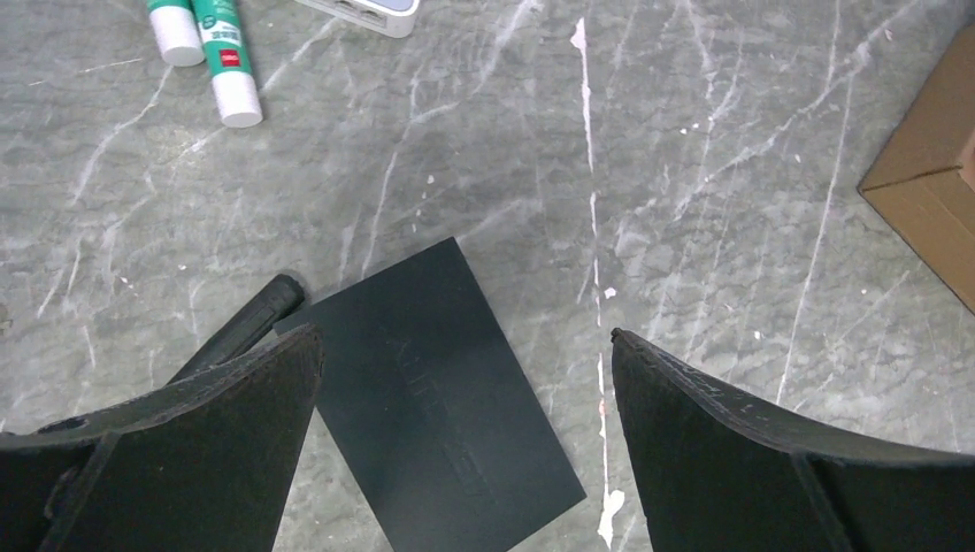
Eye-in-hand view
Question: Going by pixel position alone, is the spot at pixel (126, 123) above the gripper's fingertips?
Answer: Yes.

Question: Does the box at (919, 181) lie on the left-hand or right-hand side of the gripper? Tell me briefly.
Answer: Confirmed: right.

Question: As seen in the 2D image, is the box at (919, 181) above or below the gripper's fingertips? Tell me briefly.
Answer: The box at (919, 181) appears above the gripper's fingertips in the 2D image.

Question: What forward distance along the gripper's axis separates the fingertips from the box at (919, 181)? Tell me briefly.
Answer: It's 17.6 cm.

